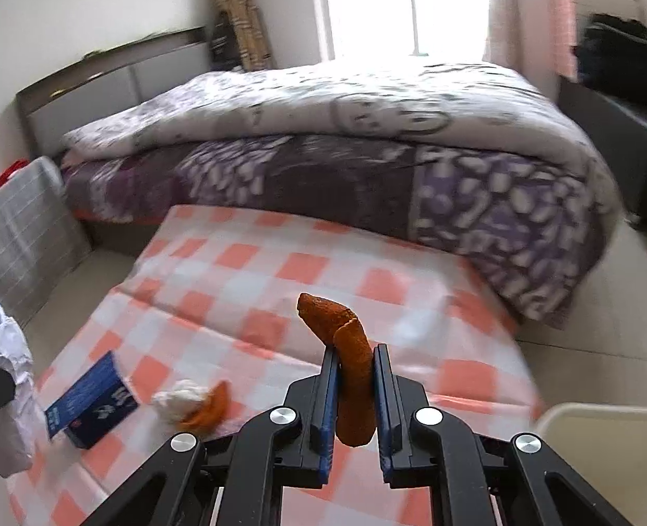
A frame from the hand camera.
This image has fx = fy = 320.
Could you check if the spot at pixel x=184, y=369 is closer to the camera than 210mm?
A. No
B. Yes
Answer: A.
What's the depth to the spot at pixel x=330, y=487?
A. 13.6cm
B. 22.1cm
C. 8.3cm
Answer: B.
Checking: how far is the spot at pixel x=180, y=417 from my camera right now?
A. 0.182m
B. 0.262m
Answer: B.
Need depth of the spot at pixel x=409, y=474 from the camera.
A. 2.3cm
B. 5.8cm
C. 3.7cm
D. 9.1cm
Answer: B.
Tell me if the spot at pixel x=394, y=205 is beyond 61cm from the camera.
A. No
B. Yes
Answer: A.
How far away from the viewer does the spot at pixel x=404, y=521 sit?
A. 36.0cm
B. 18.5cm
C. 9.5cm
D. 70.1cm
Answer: B.
